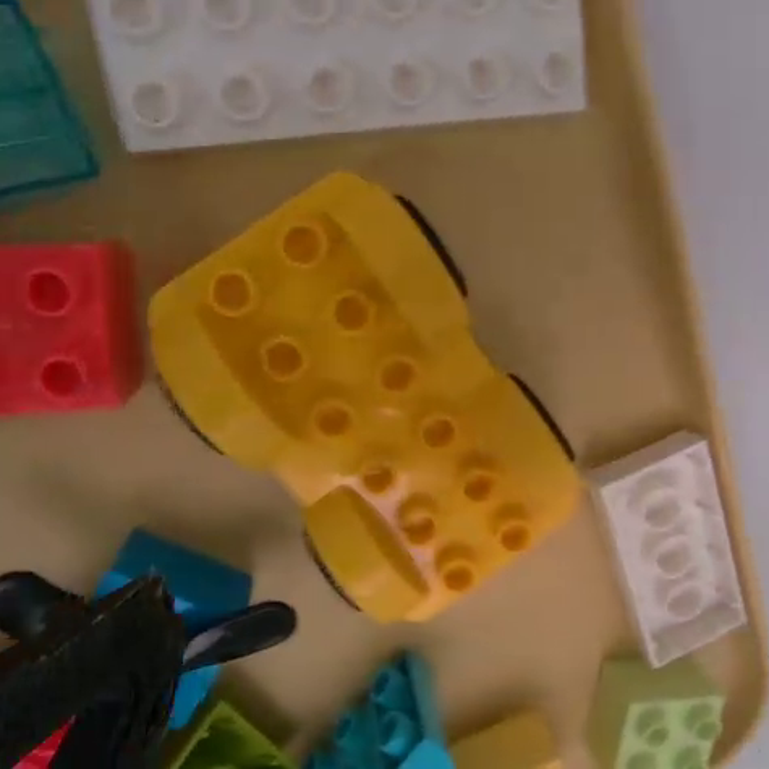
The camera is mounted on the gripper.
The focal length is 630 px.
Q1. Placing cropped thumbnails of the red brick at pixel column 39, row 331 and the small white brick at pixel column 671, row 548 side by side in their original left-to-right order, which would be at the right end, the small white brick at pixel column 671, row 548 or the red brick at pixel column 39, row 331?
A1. the small white brick

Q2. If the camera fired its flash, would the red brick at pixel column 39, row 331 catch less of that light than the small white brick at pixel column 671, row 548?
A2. no

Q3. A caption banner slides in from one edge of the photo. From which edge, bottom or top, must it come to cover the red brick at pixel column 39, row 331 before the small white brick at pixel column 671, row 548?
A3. top

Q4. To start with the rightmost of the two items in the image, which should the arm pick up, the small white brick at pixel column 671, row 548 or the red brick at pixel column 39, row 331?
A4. the small white brick

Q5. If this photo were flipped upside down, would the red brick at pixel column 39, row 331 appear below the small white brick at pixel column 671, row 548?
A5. yes

